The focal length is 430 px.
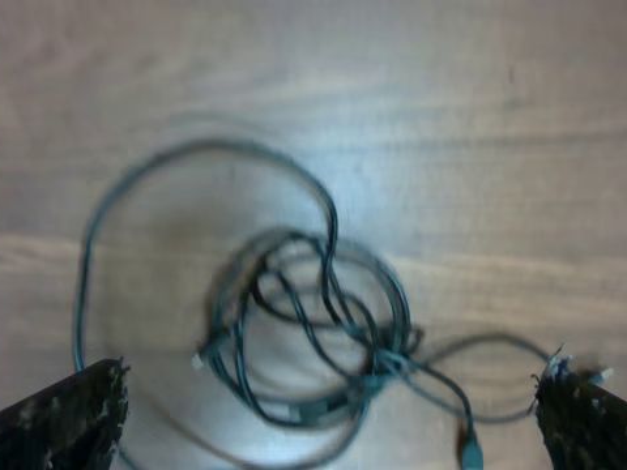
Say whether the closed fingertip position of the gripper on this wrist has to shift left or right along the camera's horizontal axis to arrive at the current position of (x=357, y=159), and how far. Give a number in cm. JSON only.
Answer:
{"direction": "right", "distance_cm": 2.7}

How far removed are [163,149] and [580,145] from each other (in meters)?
0.31

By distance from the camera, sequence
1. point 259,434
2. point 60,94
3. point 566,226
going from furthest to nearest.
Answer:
point 566,226 → point 259,434 → point 60,94

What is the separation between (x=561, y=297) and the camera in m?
0.33

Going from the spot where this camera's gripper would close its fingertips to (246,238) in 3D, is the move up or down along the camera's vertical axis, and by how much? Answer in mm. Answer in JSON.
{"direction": "up", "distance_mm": 32}

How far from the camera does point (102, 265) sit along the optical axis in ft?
0.93

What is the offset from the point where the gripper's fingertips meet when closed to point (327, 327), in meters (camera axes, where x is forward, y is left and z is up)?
(0.210, -0.006, -0.032)

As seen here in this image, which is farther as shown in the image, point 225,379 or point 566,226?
point 566,226

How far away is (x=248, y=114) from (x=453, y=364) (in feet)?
0.78

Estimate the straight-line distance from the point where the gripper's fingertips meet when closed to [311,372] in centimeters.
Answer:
22.1

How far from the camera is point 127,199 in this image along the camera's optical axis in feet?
0.93

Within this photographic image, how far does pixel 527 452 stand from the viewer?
0.33m

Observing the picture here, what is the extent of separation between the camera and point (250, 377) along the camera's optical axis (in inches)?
11.82

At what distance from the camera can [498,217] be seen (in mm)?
318

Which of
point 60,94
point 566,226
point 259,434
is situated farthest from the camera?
point 566,226

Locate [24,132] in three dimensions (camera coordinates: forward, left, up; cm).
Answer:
(27.5, 18.1, 6.4)

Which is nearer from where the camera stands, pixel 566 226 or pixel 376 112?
pixel 376 112

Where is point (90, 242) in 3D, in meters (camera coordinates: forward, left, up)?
(0.283, 0.144, -0.005)

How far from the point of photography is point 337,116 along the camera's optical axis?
299 millimetres

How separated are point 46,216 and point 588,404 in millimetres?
304

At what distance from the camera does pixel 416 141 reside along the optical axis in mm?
307

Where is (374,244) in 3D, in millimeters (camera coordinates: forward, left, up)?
(307, -44, -7)

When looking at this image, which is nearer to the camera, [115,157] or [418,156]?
[115,157]

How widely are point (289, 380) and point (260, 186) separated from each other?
0.14m

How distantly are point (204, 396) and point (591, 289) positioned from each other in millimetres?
312

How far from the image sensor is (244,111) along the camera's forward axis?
0.29 metres

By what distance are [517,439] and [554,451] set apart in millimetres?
296
